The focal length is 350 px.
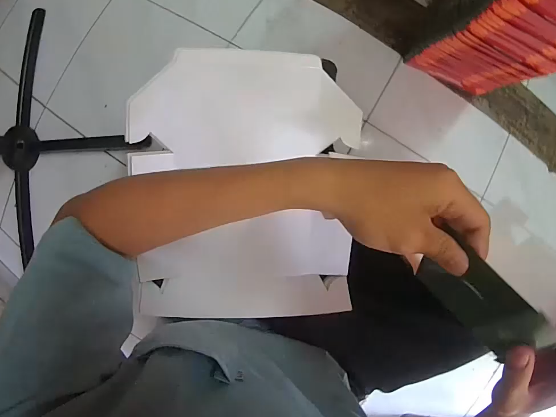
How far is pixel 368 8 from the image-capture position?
0.588 meters

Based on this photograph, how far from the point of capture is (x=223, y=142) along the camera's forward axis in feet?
1.298

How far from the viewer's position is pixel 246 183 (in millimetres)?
227

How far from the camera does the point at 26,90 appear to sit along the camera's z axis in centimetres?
55.8

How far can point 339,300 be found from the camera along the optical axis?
0.457m

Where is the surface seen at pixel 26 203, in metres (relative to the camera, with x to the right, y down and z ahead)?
(-0.516, 0.005, 0.575)

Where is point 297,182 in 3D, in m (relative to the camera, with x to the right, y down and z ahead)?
(0.012, -0.016, 0.216)

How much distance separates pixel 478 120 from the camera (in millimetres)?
619

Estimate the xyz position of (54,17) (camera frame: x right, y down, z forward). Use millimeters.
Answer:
(-506, -386, 559)

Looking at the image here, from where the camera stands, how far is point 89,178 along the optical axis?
0.565 meters

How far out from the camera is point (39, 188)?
579 millimetres

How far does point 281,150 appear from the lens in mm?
412
